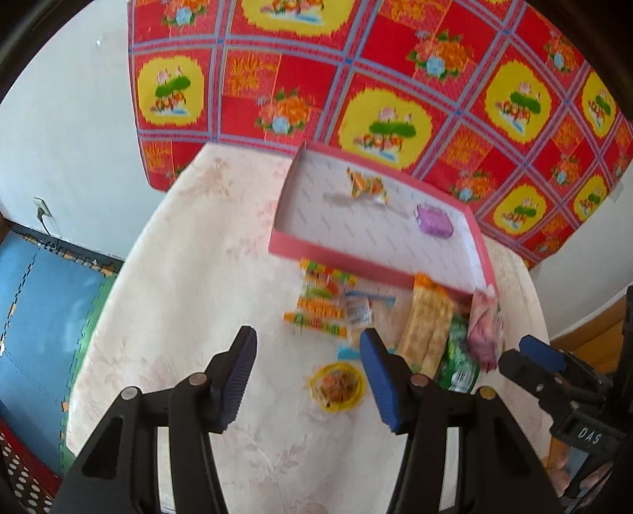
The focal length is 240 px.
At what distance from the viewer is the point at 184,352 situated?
156 millimetres

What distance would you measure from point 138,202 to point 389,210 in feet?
1.57

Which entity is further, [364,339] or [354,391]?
[354,391]

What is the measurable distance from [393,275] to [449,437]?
0.574ft

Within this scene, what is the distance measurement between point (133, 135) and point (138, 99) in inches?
2.97

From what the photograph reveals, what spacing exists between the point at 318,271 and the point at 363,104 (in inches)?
8.19

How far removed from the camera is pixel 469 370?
0.521 ft

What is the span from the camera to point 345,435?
152 mm

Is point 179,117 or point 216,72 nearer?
point 216,72

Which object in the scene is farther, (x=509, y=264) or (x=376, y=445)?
(x=509, y=264)

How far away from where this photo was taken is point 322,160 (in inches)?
11.97

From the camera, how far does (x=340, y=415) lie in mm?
160

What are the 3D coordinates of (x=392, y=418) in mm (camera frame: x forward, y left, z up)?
(63, -28, -48)

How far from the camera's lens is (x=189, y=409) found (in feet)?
0.19

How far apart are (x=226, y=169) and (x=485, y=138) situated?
344mm

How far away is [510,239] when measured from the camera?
1.168 ft

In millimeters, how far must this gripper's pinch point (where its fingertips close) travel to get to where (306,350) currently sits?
59

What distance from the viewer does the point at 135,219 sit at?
452 mm

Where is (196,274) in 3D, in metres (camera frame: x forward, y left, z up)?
(0.189, 0.093, -0.005)

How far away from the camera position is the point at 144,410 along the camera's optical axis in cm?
5.8

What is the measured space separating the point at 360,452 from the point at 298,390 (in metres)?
0.07

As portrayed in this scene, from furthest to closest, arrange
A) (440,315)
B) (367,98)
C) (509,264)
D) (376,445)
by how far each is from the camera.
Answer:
(509,264)
(367,98)
(440,315)
(376,445)

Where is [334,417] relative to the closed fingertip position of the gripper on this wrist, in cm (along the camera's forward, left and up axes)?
(2.8, -2.1, -7.7)

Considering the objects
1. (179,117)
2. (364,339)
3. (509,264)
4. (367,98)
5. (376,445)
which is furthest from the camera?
(509,264)

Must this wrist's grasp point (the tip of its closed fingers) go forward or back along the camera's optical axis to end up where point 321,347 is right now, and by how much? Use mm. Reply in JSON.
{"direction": "forward", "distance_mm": 55}

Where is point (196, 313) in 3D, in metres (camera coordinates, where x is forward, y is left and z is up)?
(0.174, 0.086, -0.035)

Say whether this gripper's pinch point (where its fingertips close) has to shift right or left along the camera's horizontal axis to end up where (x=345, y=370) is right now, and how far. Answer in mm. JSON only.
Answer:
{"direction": "right", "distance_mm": 29}
